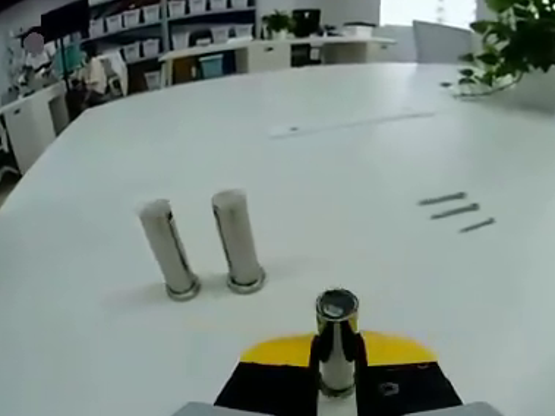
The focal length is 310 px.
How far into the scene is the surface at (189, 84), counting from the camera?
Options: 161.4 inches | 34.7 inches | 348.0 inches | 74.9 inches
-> 34.7 inches
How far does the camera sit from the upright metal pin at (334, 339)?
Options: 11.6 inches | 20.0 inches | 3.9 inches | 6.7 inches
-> 3.9 inches
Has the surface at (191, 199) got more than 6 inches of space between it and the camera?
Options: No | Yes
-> Yes
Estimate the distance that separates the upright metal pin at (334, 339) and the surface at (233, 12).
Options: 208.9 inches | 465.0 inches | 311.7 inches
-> 208.9 inches
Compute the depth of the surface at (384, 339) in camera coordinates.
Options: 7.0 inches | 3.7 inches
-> 3.7 inches
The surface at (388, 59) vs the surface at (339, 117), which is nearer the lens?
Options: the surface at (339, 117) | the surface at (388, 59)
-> the surface at (339, 117)
